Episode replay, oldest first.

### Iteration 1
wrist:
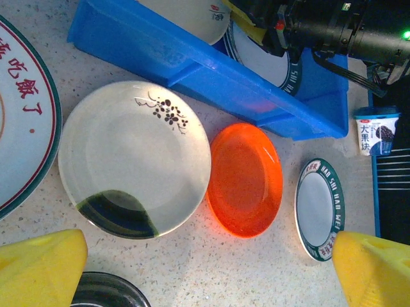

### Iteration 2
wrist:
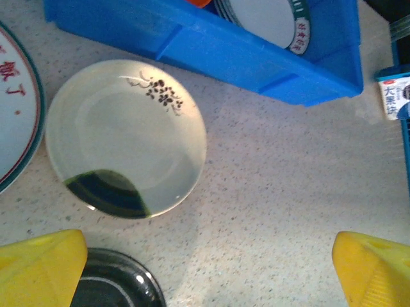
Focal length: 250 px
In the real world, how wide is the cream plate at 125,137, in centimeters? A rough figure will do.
15 centimetres
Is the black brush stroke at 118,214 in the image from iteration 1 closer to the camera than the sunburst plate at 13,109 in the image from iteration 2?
no
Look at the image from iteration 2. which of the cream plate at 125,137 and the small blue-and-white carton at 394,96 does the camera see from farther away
the small blue-and-white carton
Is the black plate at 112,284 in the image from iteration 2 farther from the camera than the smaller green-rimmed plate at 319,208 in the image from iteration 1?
no
